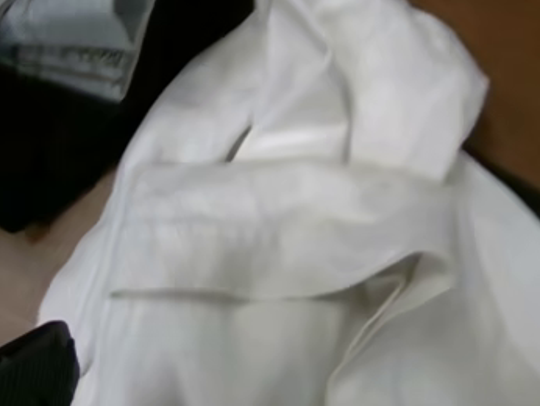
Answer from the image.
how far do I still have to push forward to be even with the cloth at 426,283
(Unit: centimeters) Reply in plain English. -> Along where the gripper points, the separation between its tips and the cloth at 426,283 is 6.7 centimeters.
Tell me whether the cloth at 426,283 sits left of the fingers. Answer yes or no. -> No.
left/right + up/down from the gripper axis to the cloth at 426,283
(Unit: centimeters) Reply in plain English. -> Aligning the claw with the cloth at 426,283 in the end effector's frame takes 3.5 centimeters right and 3.8 centimeters down.
